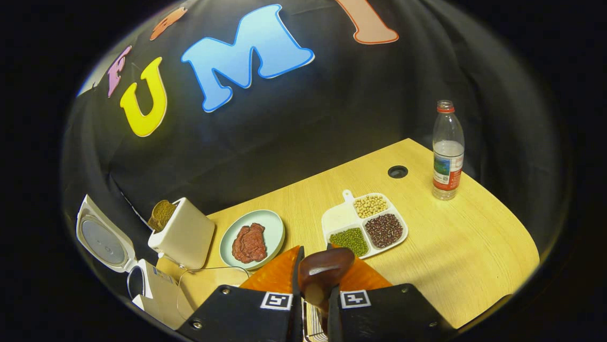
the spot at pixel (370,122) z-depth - 0.42 m.
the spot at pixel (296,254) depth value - 0.13 m.
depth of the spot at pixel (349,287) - 0.08 m.
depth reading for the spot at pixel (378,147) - 0.47 m.
